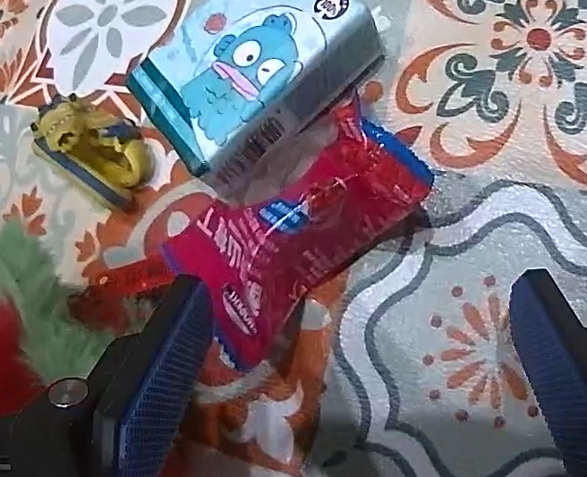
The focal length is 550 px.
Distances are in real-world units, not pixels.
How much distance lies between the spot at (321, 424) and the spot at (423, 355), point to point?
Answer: 35 mm
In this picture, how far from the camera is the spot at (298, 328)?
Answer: 163 mm
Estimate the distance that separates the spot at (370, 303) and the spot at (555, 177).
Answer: 65 mm
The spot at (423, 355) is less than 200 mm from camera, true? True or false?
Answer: true
